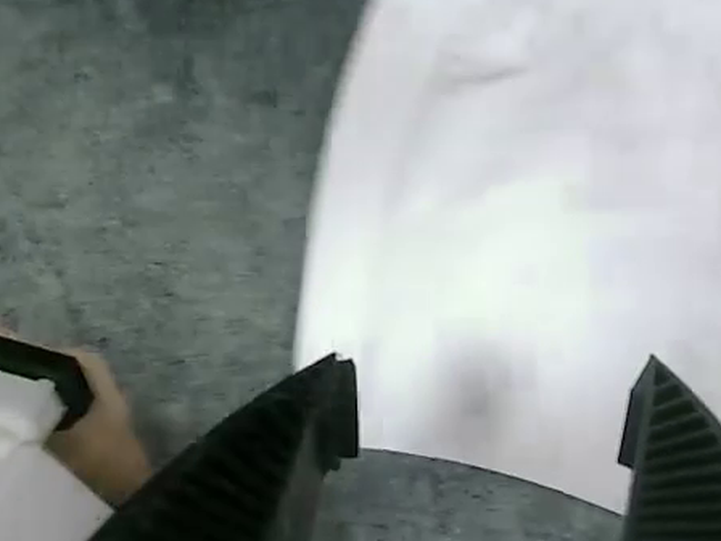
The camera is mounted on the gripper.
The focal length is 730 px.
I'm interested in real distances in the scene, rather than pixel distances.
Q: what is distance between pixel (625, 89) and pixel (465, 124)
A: Approx. 32 mm.
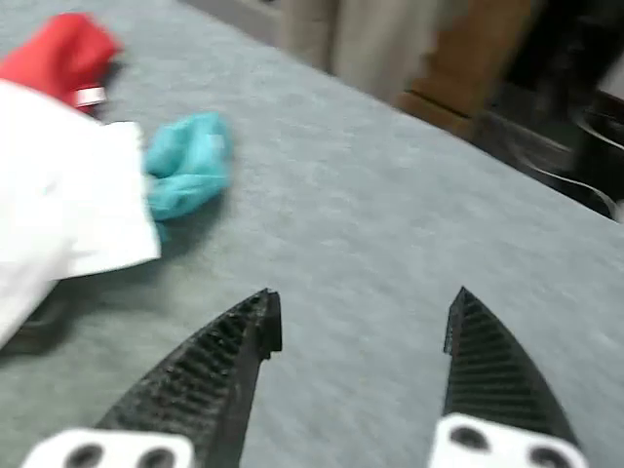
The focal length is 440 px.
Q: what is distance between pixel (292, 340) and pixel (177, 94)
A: Approx. 236 mm.
